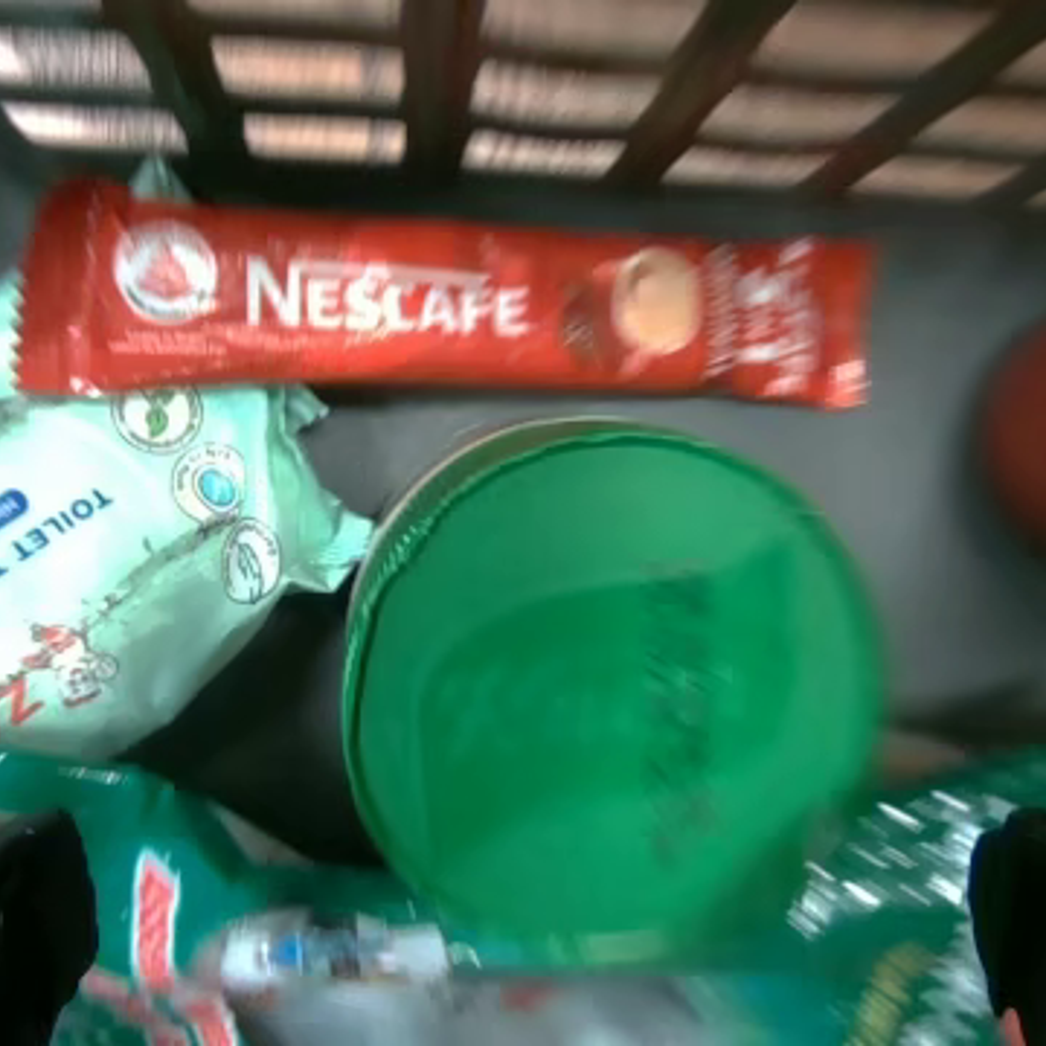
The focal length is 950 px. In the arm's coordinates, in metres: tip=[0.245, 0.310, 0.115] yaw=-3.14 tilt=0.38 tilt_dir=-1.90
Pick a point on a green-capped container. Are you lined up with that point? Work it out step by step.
Green-capped container: pixel (614, 658)
Spot straight below the gripper: (522, 796)
Error right in the picture ≈ 0.011 m
Error up in the picture ≈ 0.017 m
Picture right, in the arm's axes = (cos(yaw), sin(yaw)) = (cos(-3.14), sin(-3.14)) = (-1.000, -0.002)
Picture up, in the arm's axes = (-sin(yaw), cos(yaw)) = (0.002, -1.000)
Move = error right × picture right + error up × picture up = 0.011 × (-1.000, -0.002) + 0.017 × (0.002, -1.000) = (-0.011, -0.017) m
Target = tip + move = (0.245, 0.310) + (-0.011, -0.017) = (0.234, 0.293) m
Distance to move = √((-0.011)² + (-0.017)²) = 0.02025 m
Lined up (within 0.02 m)? 0.02025 ≥ 0.02, so no
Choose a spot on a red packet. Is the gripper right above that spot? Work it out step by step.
Red packet: pixel (181, 294)
Spot straight below the gripper: (522, 796)
Error right in the picture ≈ -0.048 m
Error up in the picture ≈ 0.063 m
Picture right, in the arm's axes = (cos(yaw), sin(yaw)) = (cos(-3.14), sin(-3.14)) = (-1.000, -0.002)
Picture up, in the arm's axes = (-sin(yaw), cos(yaw)) = (0.002, -1.000)
Move = error right × picture right + error up × picture up = -0.048 × (-1.000, -0.002) + 0.063 × (0.002, -1.000) = (0.048, -0.063) m
Target = tip + move = (0.245, 0.310) + (0.048, -0.063) = (0.293, 0.247) m
Distance to move = √(0.048² + (-0.063)²) = 0.079 m
Lined up (within 0.02 m)? 0.079 ≥ 0.02, so no
